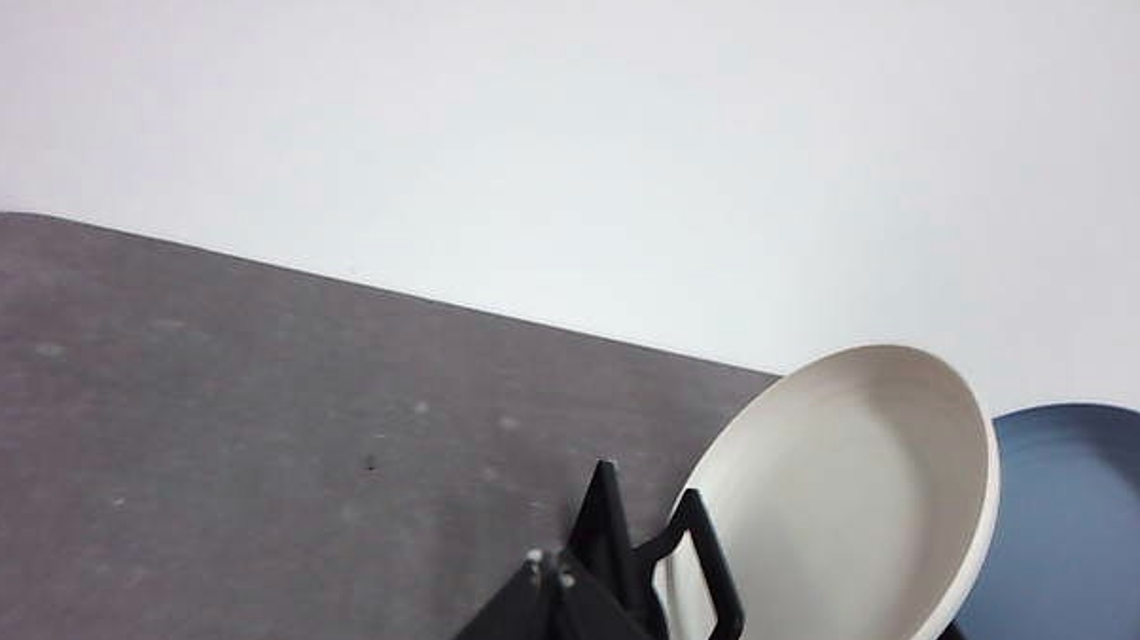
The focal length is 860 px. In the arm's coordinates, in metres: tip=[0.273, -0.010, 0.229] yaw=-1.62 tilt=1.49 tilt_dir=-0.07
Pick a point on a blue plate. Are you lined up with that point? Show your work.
Blue plate: pixel (1051, 614)
Where the gripper would land, going straight down: below the picture
Offset right in the picture ≈ 0.297 m
Offset up in the picture ≈ 0.242 m
Picture right, in the arm's axes = (cos(yaw), sin(yaw)) = (cos(-1.62), sin(-1.62)) = (-0.049, -0.999)
Picture up, in the arm's axes = (-sin(yaw), cos(yaw)) = (0.999, -0.049)
Move = offset right * picture right + offset up * picture up = 0.297 * (-0.049, -0.999) + 0.242 * (0.999, -0.049) = (0.227, -0.309) m
New position = tip + move = (0.273, -0.010) + (0.227, -0.309) = (0.500, -0.319) m
Distance to move = sqrt(0.227^2 + (-0.309)^2) = 0.383 m
Lined up (within 0.02 m)? 0.383 >= 0.02, so no
